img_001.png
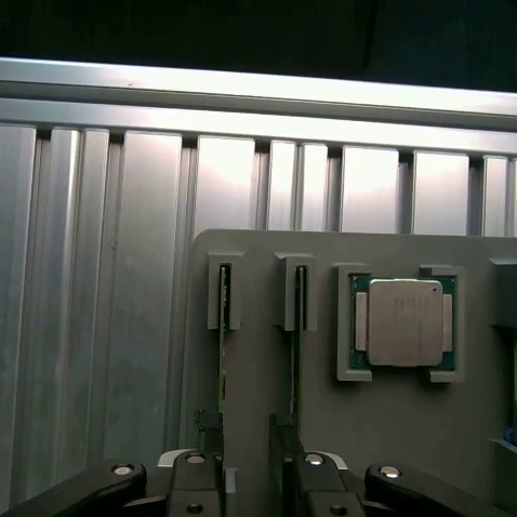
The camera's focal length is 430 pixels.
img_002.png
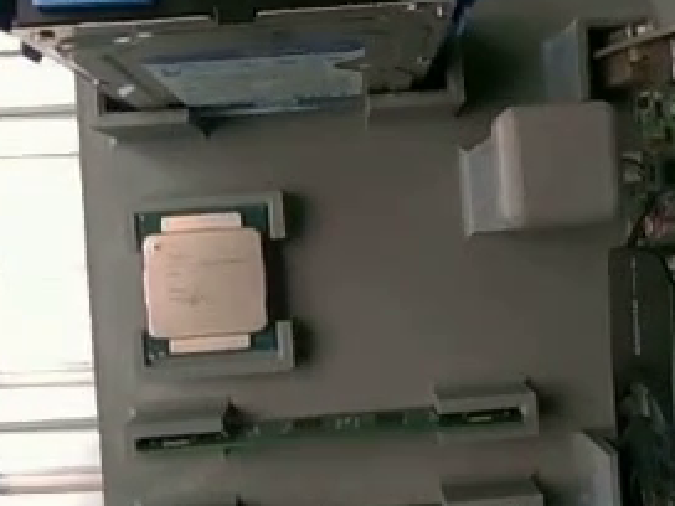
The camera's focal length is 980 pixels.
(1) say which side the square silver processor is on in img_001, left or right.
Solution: right
